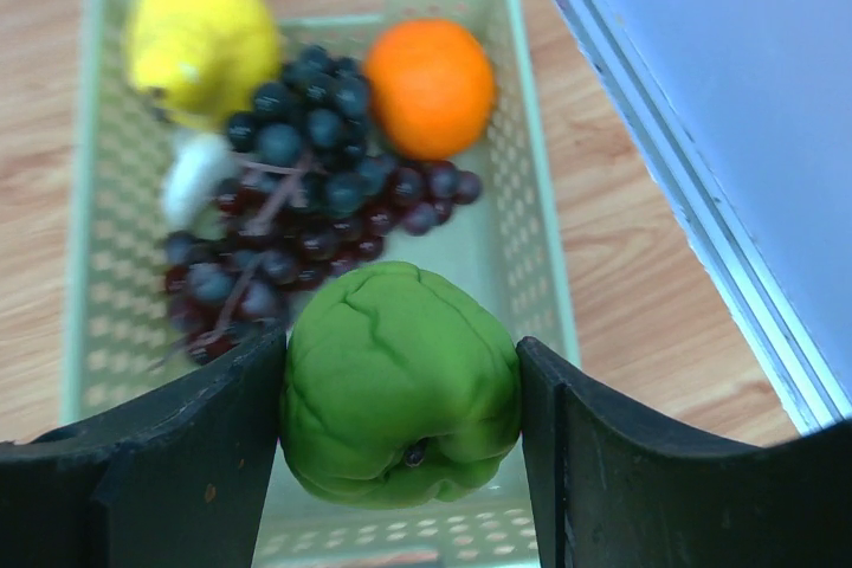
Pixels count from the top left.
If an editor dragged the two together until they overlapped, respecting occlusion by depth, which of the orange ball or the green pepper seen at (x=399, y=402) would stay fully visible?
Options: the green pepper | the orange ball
the green pepper
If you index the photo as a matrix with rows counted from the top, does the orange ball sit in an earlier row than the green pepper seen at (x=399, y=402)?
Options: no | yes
yes
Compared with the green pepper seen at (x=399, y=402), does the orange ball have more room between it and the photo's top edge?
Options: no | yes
no
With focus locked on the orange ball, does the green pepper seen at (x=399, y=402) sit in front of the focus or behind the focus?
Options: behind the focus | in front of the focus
in front of the focus
